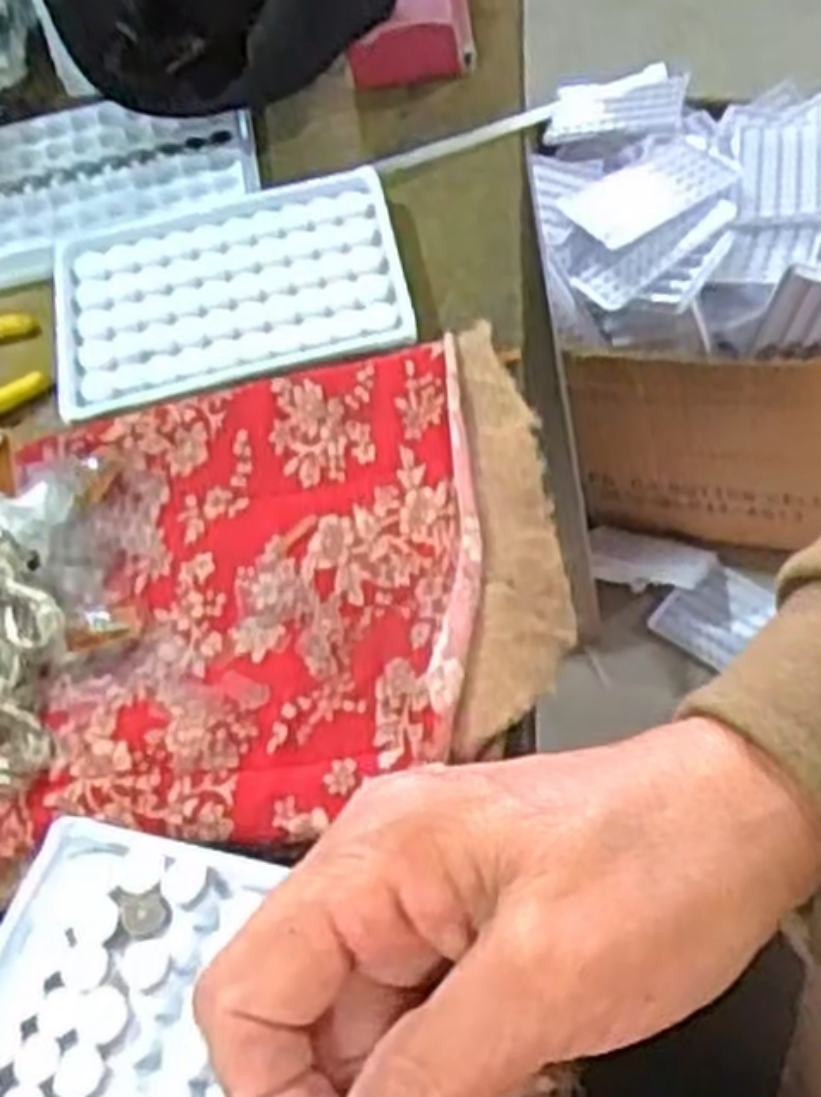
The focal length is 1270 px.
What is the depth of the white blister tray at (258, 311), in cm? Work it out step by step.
Opposite edges: (56, 339), (400, 256)
Physical size ≈ 13.4 cm
Size in pixels = √((400 − 56)² + (339 − 256)²) = 354 px
Depth = focal length × physical size / size in pixels = 1270 × 13.4 / 354 = 48.1 cm
